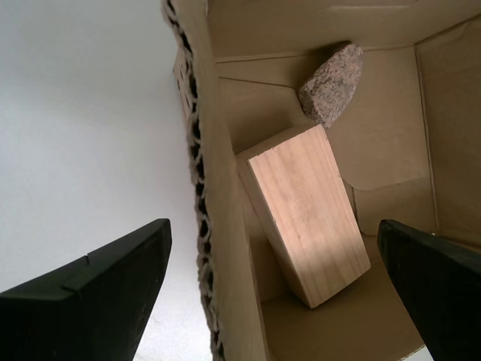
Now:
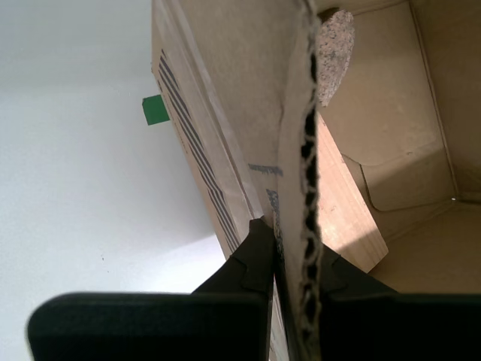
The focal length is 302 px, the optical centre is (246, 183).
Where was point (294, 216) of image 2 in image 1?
moved
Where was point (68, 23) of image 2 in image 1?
[75, 27]
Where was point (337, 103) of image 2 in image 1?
[341, 138]
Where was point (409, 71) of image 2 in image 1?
[404, 115]
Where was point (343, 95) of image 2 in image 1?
[347, 131]
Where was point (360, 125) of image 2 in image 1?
[360, 161]
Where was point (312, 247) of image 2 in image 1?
on the gripper
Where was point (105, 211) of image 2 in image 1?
[92, 235]
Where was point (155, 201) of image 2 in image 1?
hidden
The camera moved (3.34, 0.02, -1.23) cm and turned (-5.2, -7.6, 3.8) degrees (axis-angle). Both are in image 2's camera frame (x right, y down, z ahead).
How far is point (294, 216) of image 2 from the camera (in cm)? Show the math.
Match in image 1: it moved, so can't triangulate
Depth by eye ≈ 6.6 cm
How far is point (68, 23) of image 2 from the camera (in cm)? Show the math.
Match in image 1: (75, 27)
Lens distortion: small
Corrected for the turn = (75, 27) rotated by (5.2, 7.6, -3.8) degrees = (107, 13)
Parallax in x = 107 - 68 = 39 px
Pixels from centre = 107 - 246 = -139 px
Depth = (focal length × move right - pixels from centre × move ahead) / parallax = (302 × 3.34 - (-139) × (-1.23)) / 39 = (1008.68 - 170.97) / 39 = 837.71 / 39 = 21.5 cm
